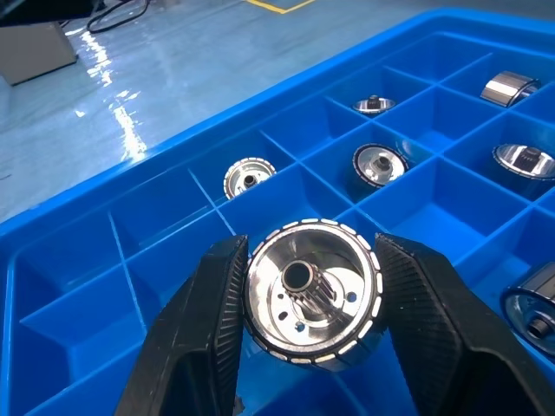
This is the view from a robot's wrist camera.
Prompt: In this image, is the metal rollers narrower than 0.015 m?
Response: No

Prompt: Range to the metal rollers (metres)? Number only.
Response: 0.086

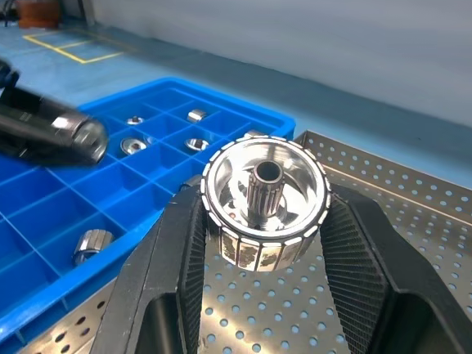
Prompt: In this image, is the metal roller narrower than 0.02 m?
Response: No

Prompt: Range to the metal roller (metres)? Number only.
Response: 0.083

